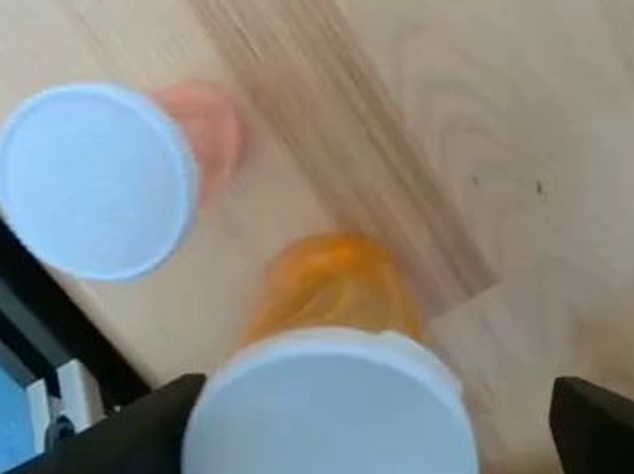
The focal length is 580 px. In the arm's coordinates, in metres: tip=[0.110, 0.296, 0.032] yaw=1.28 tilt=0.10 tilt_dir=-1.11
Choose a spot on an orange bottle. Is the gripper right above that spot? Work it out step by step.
Orange bottle: at (332, 278)
Going straight down, the gripper lands at: (391, 388)
Offset right in the image ≈ -0.012 m
Offset up in the image ≈ 0.015 m
Image right, in the arm's axes = (cos(yaw), sin(yaw)) = (cos(1.28), sin(1.28)) = (0.287, 0.958)
Image up, in the arm's axes = (-sin(yaw), cos(yaw)) = (-0.958, 0.287)
Move = offset right * image right + offset up * image up = -0.012 * (0.287, 0.958) + 0.015 * (-0.958, 0.287) = (-0.018, -0.007) m
Goal = tip + move = (0.110, 0.296) + (-0.018, -0.007) = (0.092, 0.289) m
Distance to move = sqrt((-0.018)^2 + (-0.007)^2) = 0.019 m
Lined up (within 0.02 m)? 0.019 < 0.02, so yes
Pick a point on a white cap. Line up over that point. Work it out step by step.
White cap: at (94, 163)
Going straight down, the gripper lands at: (391, 388)
Offset right in the image ≈ -0.040 m
Offset up in the image ≈ 0.046 m
Image right, in the arm's axes = (cos(yaw), sin(yaw)) = (cos(1.28), sin(1.28)) = (0.287, 0.958)
Image up, in the arm's axes = (-sin(yaw), cos(yaw)) = (-0.958, 0.287)
Move = offset right * image right + offset up * image up = -0.040 * (0.287, 0.958) + 0.046 * (-0.958, 0.287) = (-0.056, -0.025) m
Goal = tip + move = (0.110, 0.296) + (-0.056, -0.025) = (0.054, 0.271) m
Distance to move = sqrt((-0.056)^2 + (-0.025)^2) = 0.061 m
Lined up before moving (within 0.02 m)? 0.061 >= 0.02, so no
